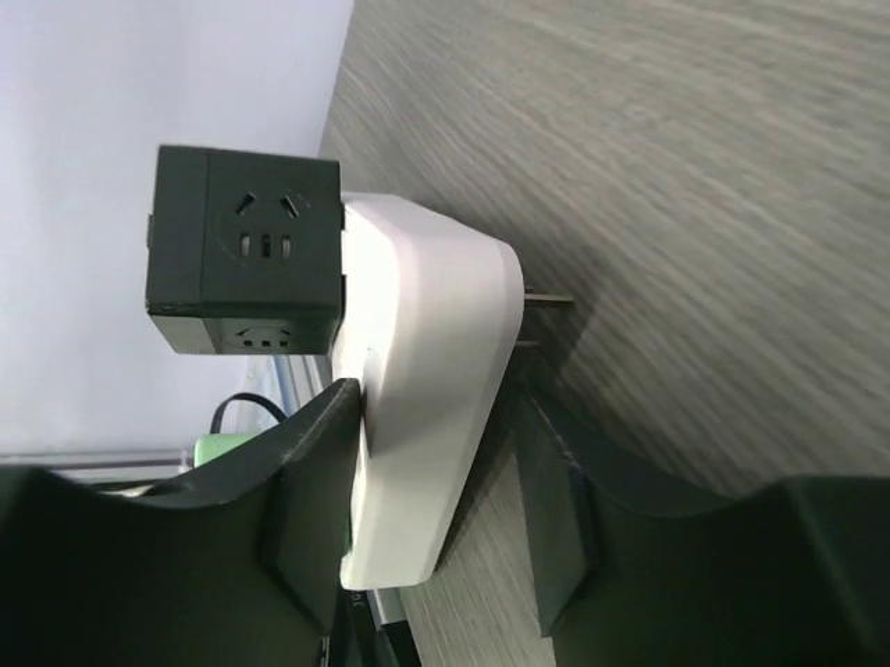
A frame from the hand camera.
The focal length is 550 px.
Left of the end effector or right of it, where's the black cube adapter? Answer: Pretty sure it's left.
The black cube adapter: how far in front of the fingers, along the direction the hand points? Answer: 4.7cm more.
